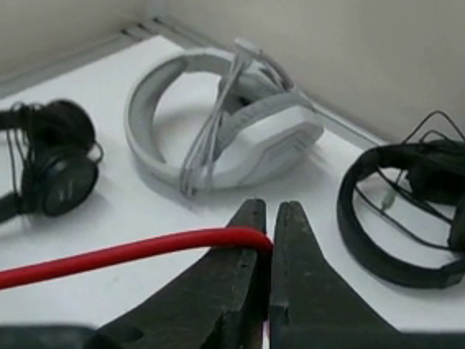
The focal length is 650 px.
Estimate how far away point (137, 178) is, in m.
0.668
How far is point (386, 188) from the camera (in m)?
0.693
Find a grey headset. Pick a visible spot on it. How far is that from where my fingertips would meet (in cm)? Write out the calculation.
Where the fingertips would meet: pixel (271, 218), depth ≈ 14.9 cm
Grey headset: pixel (262, 127), depth ≈ 61.4 cm
Ahead = object depth - fingertip depth = 61.4 - 14.9 = 46.5 cm
Right of the fingertips ≈ -2.7 cm
Down from the fingertips ≈ -2.6 cm
Total distance = sqrt(ahead^2 + right^2 + down^2) = sqrt(46.5^2 + (-2.7)^2 + (-2.6)^2) = 46.7 cm
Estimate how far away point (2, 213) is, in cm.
56.8
